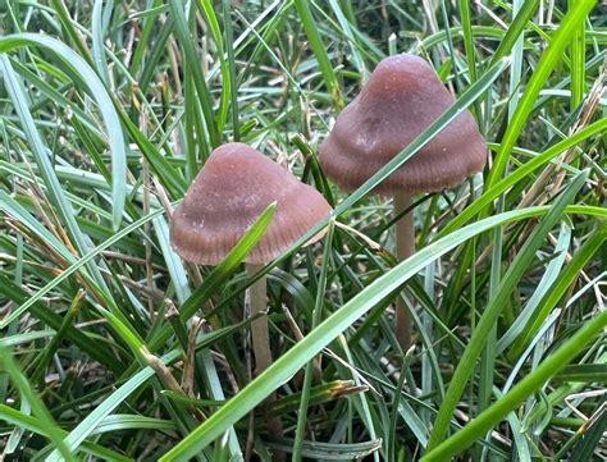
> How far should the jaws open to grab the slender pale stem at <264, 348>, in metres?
roughly 0.002 metres
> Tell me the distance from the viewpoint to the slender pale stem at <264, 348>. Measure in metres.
roughly 0.180 metres
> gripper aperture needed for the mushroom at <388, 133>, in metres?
roughly 0.024 metres
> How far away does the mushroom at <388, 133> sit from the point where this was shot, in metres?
roughly 0.179 metres
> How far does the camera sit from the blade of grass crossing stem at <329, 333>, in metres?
roughly 0.141 metres
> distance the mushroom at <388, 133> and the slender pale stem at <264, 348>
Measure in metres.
roughly 0.035 metres
